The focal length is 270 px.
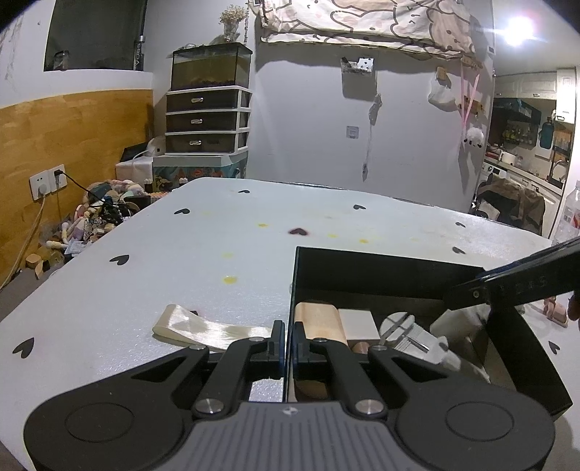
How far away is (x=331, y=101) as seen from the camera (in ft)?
3.294

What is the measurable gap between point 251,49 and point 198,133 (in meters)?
0.483

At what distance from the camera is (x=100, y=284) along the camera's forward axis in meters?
0.255

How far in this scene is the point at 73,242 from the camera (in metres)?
0.661

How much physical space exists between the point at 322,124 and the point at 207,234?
3.050 feet

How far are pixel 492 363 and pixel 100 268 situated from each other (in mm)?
443

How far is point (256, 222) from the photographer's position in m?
0.433

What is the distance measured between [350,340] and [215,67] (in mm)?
1101

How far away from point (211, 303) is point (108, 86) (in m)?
1.166

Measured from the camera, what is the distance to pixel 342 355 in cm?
8.8

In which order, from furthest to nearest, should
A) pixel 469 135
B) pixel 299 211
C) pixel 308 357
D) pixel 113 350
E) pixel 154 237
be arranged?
pixel 469 135 > pixel 299 211 > pixel 154 237 > pixel 113 350 > pixel 308 357

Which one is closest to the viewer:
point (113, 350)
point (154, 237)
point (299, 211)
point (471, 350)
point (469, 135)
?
point (113, 350)

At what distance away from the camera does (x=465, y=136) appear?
931 mm

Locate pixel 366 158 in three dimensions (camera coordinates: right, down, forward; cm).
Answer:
(34.5, -47.4, 110.7)

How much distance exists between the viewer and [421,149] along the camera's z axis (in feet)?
3.382

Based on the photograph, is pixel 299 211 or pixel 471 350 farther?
pixel 299 211

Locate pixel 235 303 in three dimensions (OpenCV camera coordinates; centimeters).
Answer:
(-5.2, 3.8, 25.7)

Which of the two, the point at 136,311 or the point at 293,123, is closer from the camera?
the point at 136,311

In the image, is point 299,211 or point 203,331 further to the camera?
point 299,211

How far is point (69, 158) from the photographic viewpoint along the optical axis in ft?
2.272

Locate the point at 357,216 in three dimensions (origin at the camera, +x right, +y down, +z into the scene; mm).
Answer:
(129, -90, 495)

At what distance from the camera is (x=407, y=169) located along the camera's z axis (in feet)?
3.582

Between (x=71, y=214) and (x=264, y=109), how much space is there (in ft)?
2.988
